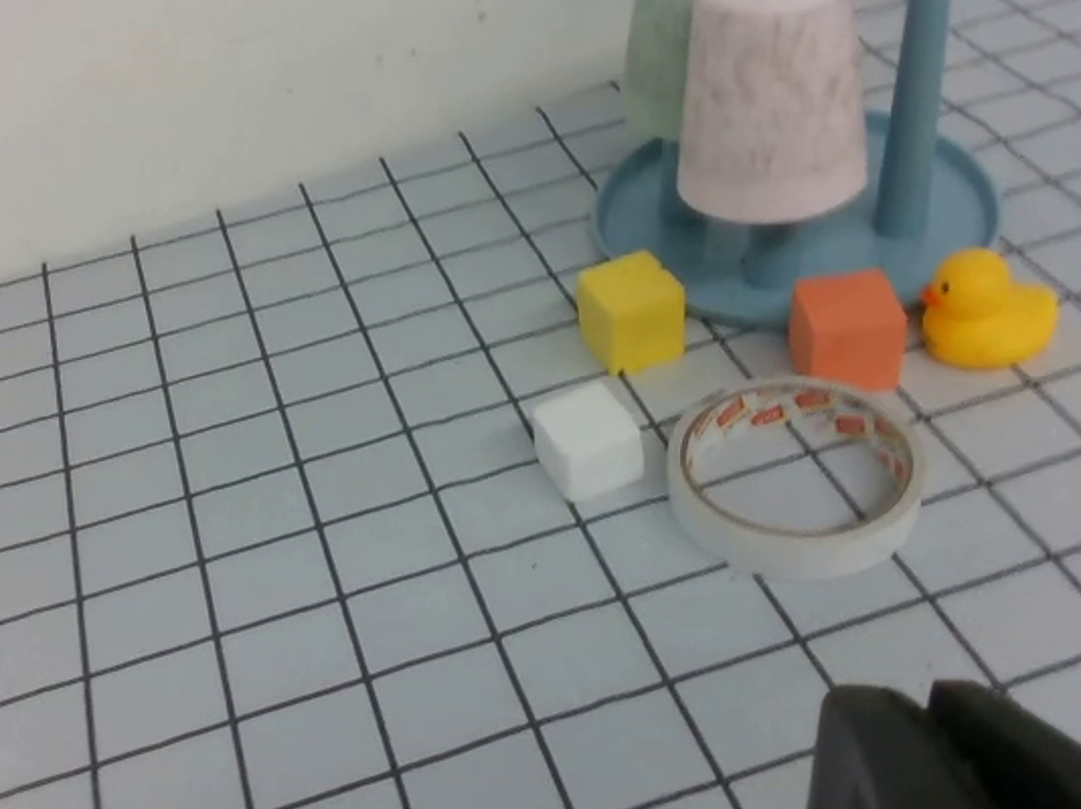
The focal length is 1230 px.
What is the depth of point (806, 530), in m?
0.45
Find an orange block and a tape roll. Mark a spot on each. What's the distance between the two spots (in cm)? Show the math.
Orange block: at (849, 316), depth ≈ 48.3 cm
Tape roll: at (772, 551), depth ≈ 42.9 cm
Difference in the image plane ≈ 9.8 cm
Depth difference = 48.3 - 42.9 = 5.4 cm
Straight-line distance = √(difference in the image plane² + depth difference²) = √(9.8² + 5.4²) = 11.2 cm
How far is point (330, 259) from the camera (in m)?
0.62
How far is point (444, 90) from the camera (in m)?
0.68
